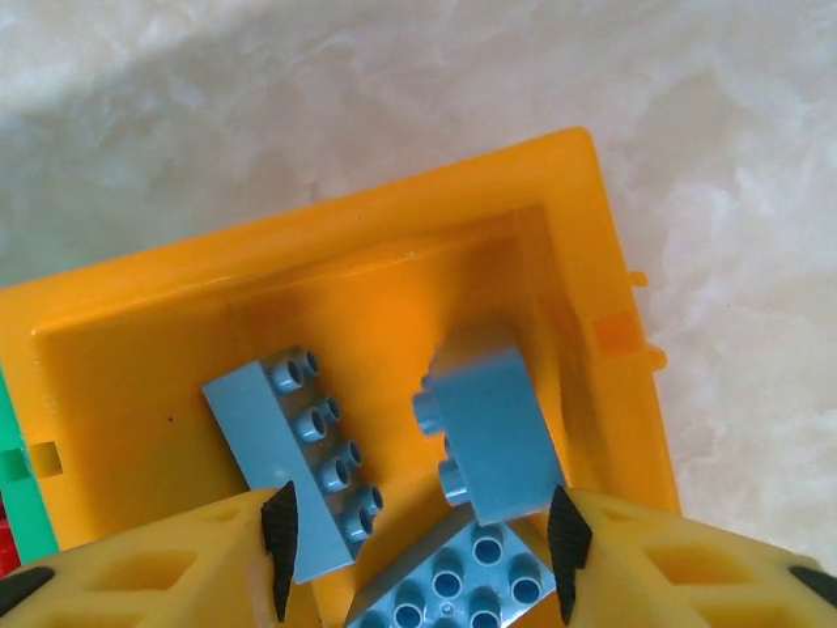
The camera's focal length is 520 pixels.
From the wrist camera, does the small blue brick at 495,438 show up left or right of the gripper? right
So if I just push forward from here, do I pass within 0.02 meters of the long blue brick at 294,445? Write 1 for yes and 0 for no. 0
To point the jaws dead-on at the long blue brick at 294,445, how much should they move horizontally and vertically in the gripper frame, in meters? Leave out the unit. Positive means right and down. -0.035, 0.021
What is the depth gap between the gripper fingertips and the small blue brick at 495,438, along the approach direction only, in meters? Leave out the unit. 0.029
